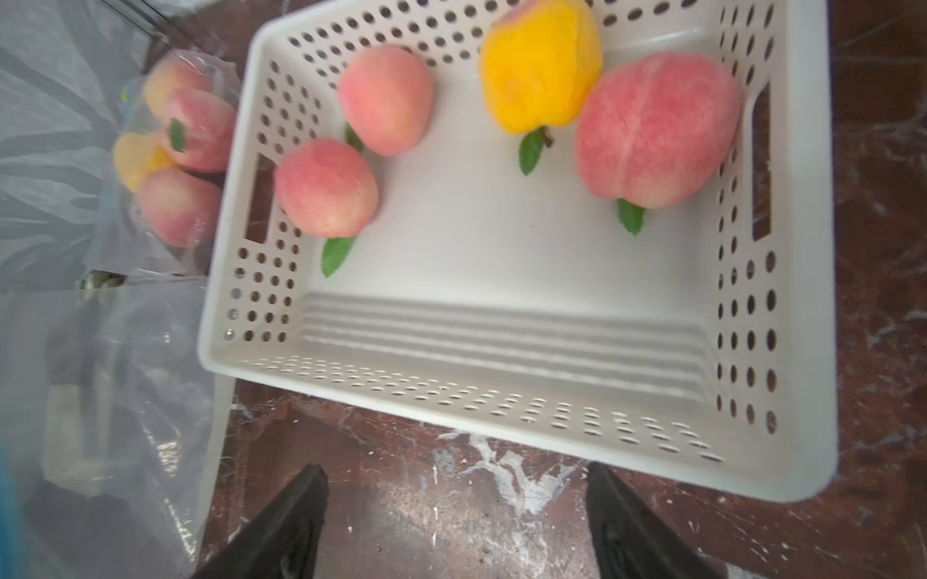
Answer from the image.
Query: Estimate the camera-relative 3D coordinates of the red peach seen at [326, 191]. Units: mm. Axes: x forward, y right, z down.
Result: (236, -91, -68)
